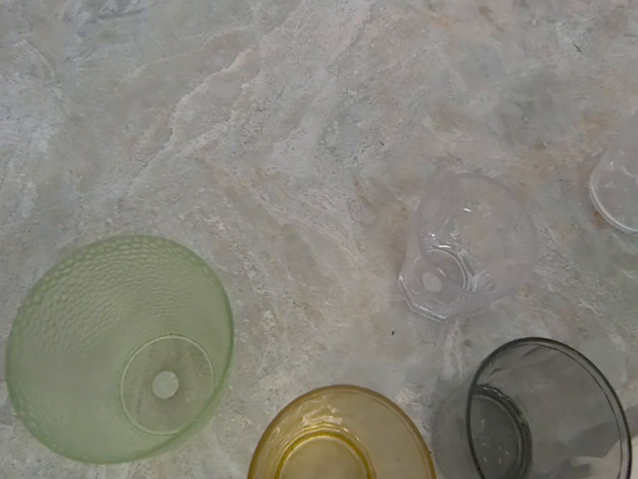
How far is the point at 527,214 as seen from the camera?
1.127 ft

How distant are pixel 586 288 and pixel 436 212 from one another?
0.360 feet

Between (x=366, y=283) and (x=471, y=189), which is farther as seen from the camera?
(x=471, y=189)

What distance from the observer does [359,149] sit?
34.8 cm

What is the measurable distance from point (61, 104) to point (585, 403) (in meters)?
0.347

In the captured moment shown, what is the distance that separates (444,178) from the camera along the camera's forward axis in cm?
34.7

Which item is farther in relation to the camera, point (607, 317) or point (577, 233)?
point (577, 233)

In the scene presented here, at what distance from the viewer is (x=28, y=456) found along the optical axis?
0.266 meters

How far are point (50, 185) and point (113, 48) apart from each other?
0.103 metres

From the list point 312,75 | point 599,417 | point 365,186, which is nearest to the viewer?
point 599,417

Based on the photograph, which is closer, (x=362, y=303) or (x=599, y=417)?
(x=599, y=417)

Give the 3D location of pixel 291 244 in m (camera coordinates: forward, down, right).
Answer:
(0.319, 0.002, -0.016)

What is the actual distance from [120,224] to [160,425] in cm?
11.2

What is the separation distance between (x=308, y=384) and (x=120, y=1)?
287 millimetres

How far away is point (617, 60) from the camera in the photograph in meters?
0.406

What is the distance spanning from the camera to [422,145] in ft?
1.164

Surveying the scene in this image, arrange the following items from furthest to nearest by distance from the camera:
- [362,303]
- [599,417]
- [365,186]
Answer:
[365,186]
[362,303]
[599,417]

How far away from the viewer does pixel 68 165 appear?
32.5 centimetres

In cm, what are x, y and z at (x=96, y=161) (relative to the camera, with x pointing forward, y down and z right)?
(32.7, -4.6, -13.8)

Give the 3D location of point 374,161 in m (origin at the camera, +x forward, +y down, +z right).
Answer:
(0.346, -0.050, 0.039)

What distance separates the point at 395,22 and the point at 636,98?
204mm

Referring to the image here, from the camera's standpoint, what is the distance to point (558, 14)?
41.8 centimetres

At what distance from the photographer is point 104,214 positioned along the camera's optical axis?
1.036 ft
